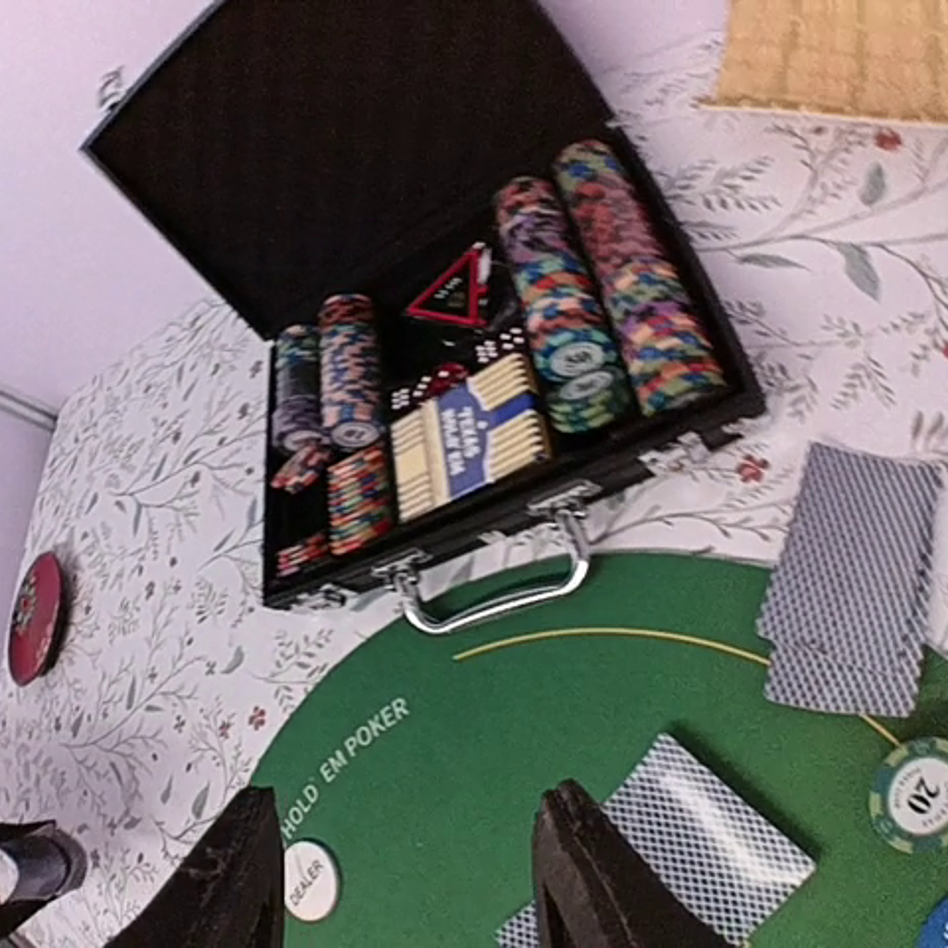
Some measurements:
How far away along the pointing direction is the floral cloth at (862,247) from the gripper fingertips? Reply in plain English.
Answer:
About 8.5 in along the axis.
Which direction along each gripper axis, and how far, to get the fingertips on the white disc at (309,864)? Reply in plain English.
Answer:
It's 2.0 in to the left, 10.0 in down and 5.7 in forward.
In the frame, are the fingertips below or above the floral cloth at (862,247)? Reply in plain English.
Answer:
In the frame, the fingertips are below the floral cloth at (862,247).
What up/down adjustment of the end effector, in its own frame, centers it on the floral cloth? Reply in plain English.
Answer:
About 2.9 in up.
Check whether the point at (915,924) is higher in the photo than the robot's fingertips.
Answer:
No.
